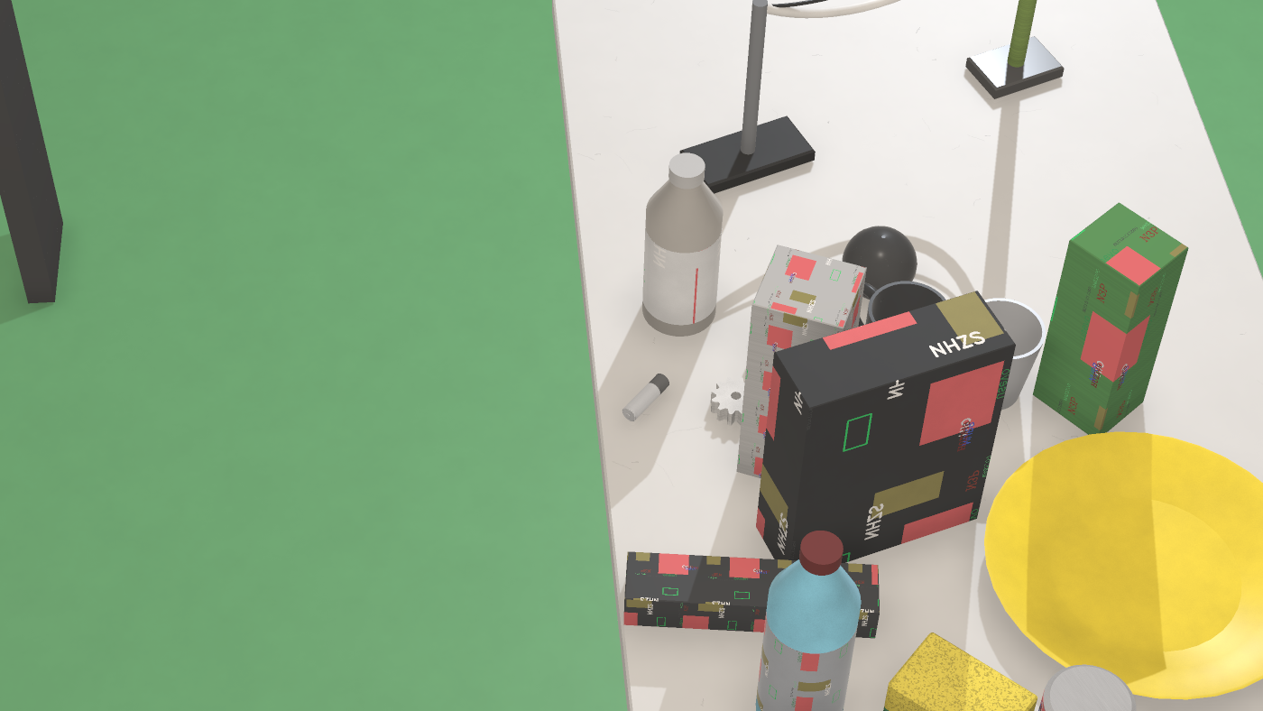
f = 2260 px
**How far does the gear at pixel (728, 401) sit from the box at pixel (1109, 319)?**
approx. 0.33 m

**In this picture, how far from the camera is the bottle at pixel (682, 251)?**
approx. 1.91 m

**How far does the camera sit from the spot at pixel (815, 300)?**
approx. 1.74 m

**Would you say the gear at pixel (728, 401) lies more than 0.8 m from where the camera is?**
yes

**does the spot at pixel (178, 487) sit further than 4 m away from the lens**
no

